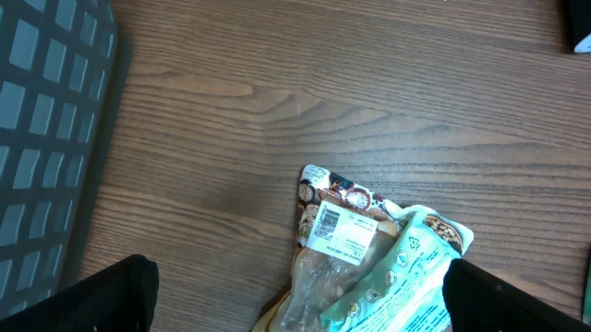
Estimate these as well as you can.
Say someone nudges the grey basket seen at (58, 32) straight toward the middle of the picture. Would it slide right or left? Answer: Right
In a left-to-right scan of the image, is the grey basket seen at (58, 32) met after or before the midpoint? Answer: Before
